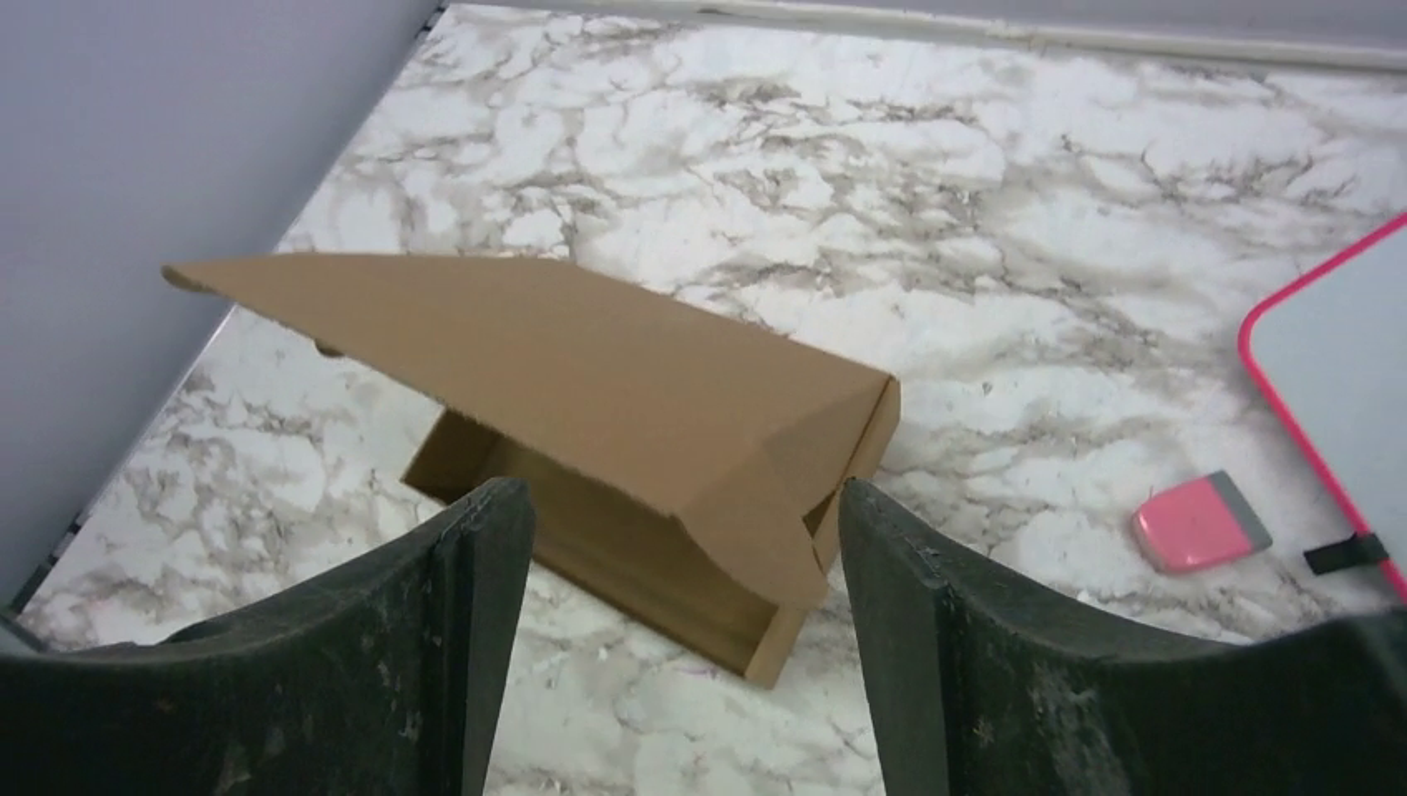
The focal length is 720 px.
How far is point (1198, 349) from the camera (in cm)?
42.6
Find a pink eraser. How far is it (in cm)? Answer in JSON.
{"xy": [1198, 529], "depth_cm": 36.8}
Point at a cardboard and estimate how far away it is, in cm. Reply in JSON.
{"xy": [686, 430], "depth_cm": 25.4}
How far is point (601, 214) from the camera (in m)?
0.592
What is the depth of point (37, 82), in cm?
54.0
